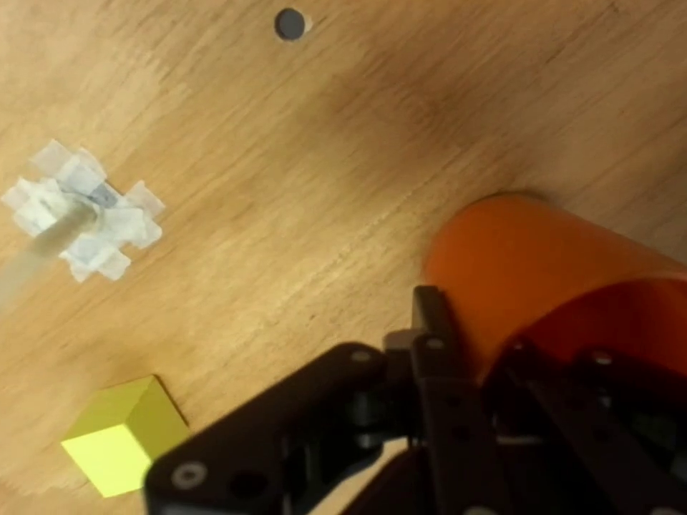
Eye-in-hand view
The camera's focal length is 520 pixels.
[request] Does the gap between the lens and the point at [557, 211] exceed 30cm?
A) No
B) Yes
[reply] A
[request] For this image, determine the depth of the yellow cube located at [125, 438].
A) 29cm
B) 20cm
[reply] B
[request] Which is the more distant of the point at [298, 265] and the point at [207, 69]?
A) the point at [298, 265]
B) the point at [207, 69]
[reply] A
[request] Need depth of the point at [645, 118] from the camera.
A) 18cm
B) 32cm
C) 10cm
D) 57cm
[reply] A
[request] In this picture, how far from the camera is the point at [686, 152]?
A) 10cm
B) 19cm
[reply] B
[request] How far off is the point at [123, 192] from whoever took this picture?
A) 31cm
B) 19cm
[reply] B
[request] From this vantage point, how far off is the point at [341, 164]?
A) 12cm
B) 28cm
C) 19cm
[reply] C
